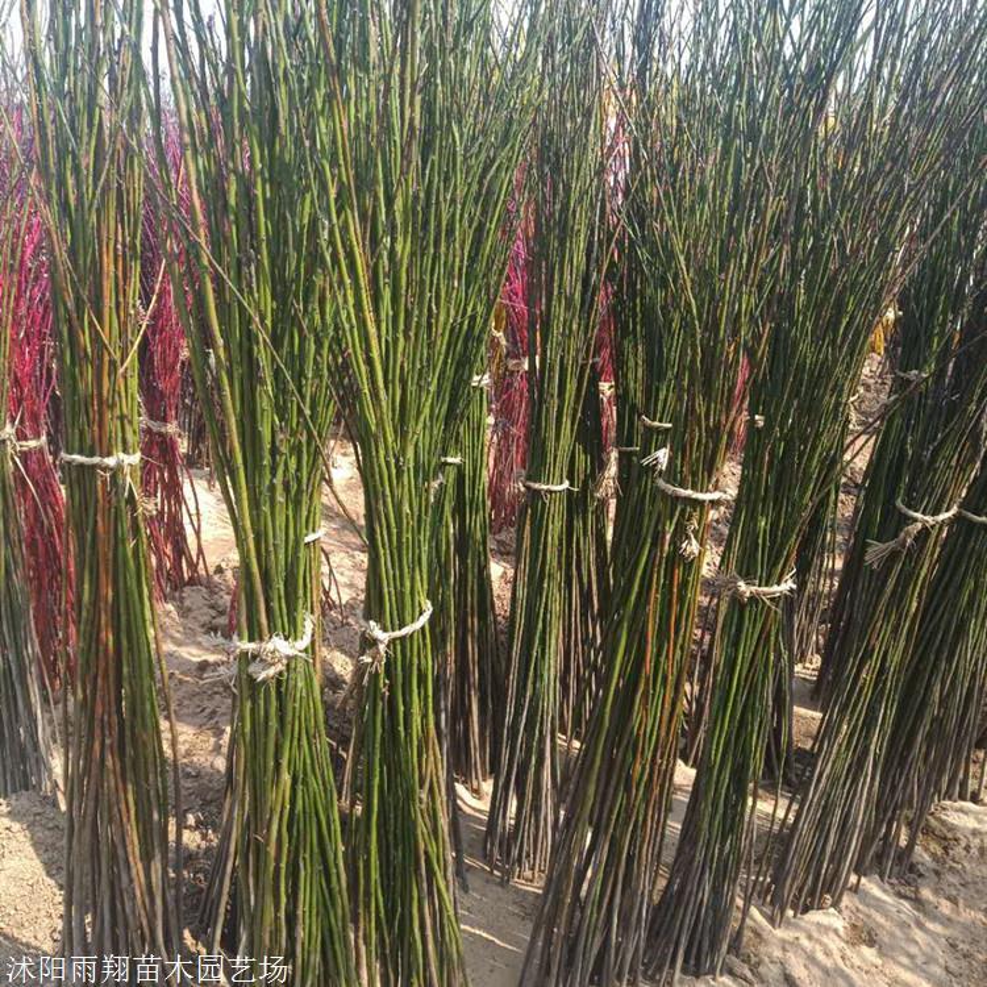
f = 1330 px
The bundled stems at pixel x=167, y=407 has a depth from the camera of 238 cm.
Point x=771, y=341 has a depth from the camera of 159 cm.
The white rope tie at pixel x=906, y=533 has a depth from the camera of 172 cm.
